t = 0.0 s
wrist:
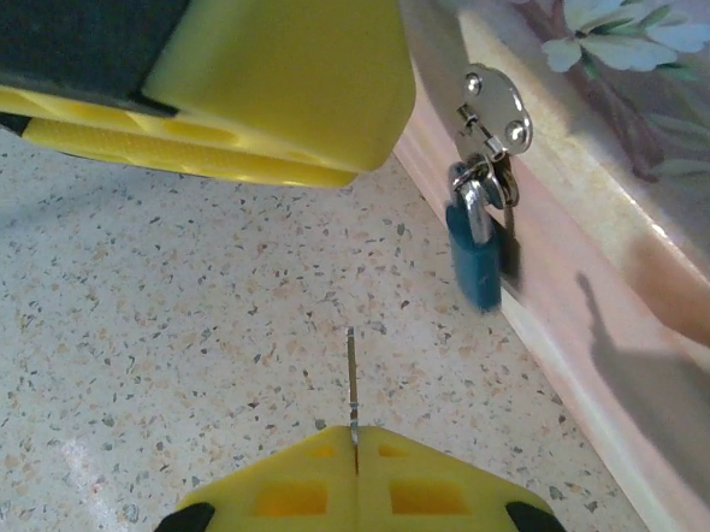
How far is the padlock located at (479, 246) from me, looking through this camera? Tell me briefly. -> Maybe 12.3 centimetres.
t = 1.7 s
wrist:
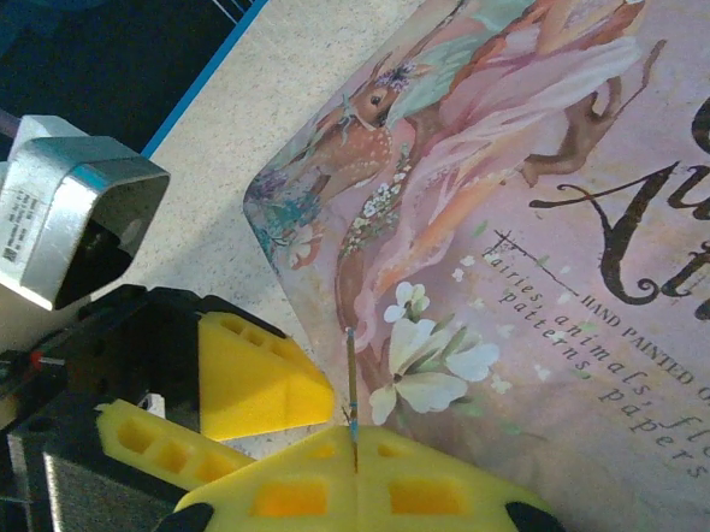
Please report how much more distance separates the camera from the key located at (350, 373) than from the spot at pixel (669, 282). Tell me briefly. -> 3.1 centimetres behind.
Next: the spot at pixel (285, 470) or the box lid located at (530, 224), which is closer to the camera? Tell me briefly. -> the spot at pixel (285, 470)
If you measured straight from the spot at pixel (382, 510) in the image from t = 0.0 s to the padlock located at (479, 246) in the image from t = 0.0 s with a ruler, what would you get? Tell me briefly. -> Somewhere around 7.8 centimetres.
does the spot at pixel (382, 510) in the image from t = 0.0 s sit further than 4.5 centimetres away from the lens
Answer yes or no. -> yes
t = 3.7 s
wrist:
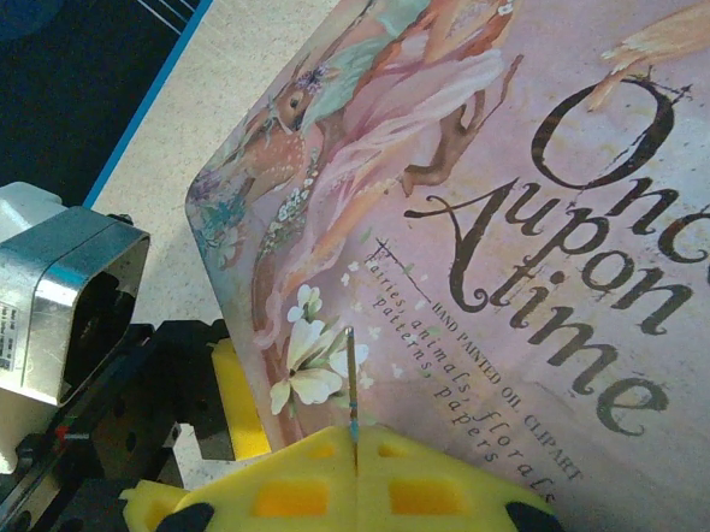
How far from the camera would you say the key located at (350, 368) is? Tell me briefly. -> About 11.6 centimetres.
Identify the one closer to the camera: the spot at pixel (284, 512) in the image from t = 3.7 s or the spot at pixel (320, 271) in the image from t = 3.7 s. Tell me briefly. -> That would be the spot at pixel (284, 512) in the image from t = 3.7 s.
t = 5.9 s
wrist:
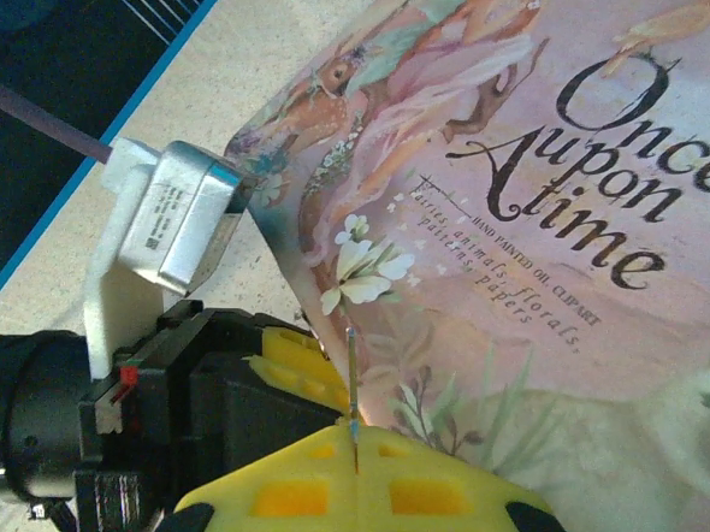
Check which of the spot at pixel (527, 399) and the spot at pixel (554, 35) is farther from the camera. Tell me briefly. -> It's the spot at pixel (554, 35).
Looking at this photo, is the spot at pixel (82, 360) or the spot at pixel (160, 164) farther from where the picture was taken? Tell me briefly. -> It would be the spot at pixel (82, 360).
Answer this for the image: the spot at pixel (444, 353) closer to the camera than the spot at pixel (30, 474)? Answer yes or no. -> yes
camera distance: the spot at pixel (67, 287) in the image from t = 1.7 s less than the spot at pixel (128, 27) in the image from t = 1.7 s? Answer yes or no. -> yes
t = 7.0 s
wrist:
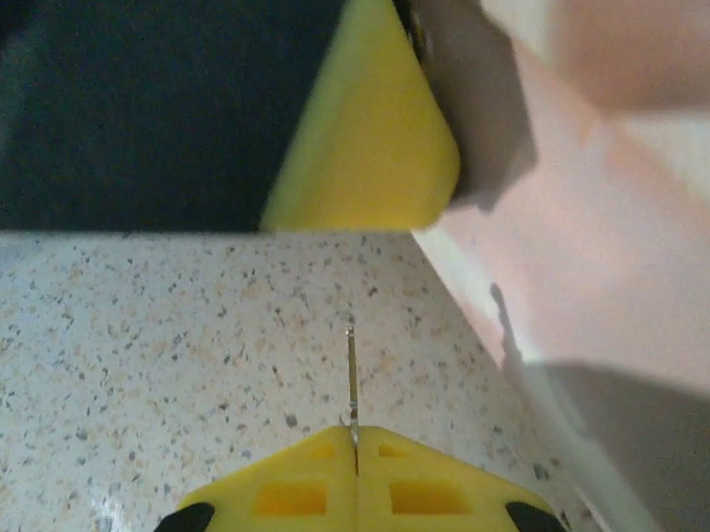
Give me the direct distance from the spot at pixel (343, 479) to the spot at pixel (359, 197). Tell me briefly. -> My estimate is 4.2 centimetres.
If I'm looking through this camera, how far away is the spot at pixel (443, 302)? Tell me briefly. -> The camera is 15.1 centimetres from the spot at pixel (443, 302).
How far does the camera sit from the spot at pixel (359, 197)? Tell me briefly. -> It's 6.9 centimetres away.
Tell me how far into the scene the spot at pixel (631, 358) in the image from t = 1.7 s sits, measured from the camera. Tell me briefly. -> I'd say 8.5 centimetres.
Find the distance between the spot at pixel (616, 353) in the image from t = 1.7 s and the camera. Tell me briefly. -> 8.7 centimetres or so.
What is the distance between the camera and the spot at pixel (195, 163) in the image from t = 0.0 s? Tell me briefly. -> It's about 8.8 centimetres away.
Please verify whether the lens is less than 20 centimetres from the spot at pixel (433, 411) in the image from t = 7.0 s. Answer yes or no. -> yes
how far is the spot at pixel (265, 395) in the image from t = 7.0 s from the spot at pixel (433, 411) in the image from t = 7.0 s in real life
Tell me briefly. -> It comes to 5.2 centimetres.
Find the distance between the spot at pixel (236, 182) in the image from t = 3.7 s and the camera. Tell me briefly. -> 18.4 centimetres or so.
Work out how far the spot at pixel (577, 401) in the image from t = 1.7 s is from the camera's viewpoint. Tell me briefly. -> 8.6 centimetres from the camera.
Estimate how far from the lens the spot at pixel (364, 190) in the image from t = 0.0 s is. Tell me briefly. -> Around 18.4 centimetres.
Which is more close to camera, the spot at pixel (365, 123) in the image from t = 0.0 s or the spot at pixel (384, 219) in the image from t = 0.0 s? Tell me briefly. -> The spot at pixel (365, 123) in the image from t = 0.0 s.
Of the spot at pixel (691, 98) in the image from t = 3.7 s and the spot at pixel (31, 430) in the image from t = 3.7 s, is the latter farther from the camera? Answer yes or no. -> yes
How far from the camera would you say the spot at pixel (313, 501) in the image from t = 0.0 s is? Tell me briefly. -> 7.1 centimetres or so.
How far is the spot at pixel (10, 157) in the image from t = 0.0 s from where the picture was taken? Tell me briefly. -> Close to 20.8 centimetres.
